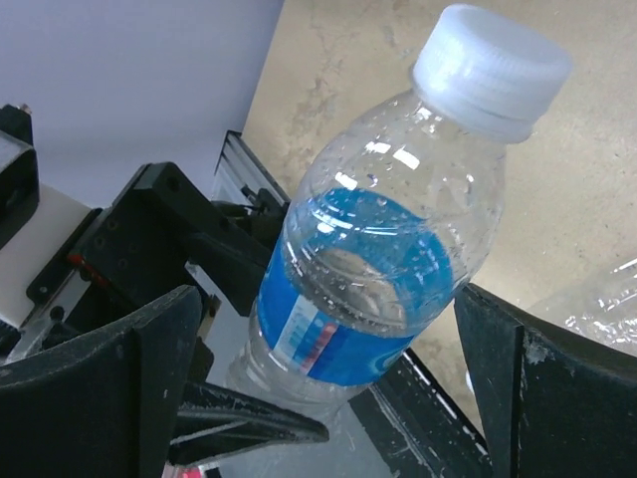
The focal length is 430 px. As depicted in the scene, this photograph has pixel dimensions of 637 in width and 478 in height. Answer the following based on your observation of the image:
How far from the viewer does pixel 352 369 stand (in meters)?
0.152

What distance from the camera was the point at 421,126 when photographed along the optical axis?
0.124 m

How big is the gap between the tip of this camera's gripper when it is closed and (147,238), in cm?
10.1

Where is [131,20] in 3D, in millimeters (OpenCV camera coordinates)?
(-279, -327, 650)

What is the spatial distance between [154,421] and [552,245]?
32.0 cm

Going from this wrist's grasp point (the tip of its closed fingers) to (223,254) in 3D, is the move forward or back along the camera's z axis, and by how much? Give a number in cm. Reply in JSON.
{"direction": "forward", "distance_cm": 6.1}

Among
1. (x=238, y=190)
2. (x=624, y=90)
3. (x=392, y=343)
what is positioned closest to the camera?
(x=392, y=343)

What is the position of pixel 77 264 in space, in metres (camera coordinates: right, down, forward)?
(-0.099, 0.010, 0.178)

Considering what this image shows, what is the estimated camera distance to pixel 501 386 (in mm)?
108

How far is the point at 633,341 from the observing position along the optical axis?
0.284 m

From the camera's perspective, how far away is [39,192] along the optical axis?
0.575ft

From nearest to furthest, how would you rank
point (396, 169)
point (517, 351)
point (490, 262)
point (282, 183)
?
point (517, 351) < point (396, 169) < point (490, 262) < point (282, 183)

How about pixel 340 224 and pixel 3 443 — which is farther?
pixel 340 224

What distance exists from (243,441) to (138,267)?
92 mm

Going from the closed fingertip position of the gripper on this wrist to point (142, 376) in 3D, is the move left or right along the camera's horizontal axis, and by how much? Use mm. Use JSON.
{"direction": "left", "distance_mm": 46}

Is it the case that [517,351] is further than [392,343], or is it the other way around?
[392,343]

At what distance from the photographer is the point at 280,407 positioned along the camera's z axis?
0.179 m

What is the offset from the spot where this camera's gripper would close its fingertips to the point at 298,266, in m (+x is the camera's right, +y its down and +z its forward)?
(-0.010, -0.009, -0.006)

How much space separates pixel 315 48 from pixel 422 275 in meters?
0.568

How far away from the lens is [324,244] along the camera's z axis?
0.444 feet

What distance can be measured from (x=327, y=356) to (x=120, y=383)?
0.241 ft

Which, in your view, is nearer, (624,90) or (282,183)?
(624,90)

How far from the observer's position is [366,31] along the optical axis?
0.530m

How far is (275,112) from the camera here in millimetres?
709

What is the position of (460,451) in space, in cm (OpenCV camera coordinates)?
(13.1, 19.6, 38.7)

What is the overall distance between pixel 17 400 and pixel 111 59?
729 millimetres

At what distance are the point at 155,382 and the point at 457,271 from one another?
3.65 inches
